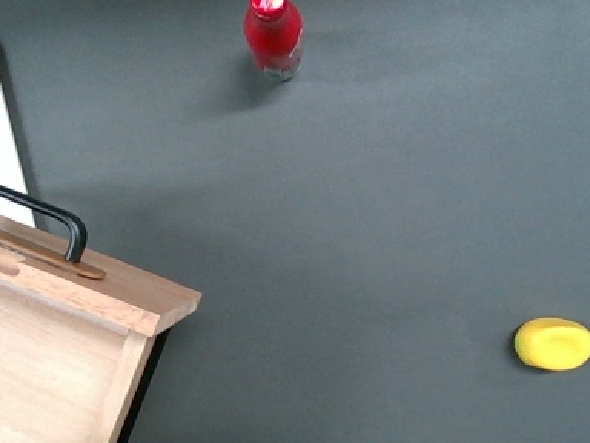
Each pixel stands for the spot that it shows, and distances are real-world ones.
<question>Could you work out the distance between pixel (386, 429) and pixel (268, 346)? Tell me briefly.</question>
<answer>I'd say 6.7 inches.</answer>
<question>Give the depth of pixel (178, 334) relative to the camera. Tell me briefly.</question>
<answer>Its depth is about 26.1 inches.</answer>
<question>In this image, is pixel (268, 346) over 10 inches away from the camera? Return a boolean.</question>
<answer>True</answer>
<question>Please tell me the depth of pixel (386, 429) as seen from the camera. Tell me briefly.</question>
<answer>That's 26.5 inches.</answer>
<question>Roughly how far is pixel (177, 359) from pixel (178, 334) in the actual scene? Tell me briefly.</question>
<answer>Looks like 1.1 inches.</answer>
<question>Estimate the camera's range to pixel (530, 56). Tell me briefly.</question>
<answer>Estimated at 26.1 inches.</answer>
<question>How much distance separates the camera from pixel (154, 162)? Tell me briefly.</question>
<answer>Depth: 26.0 inches.</answer>
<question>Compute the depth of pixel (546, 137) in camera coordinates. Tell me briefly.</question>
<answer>I'd estimate 26.2 inches.</answer>
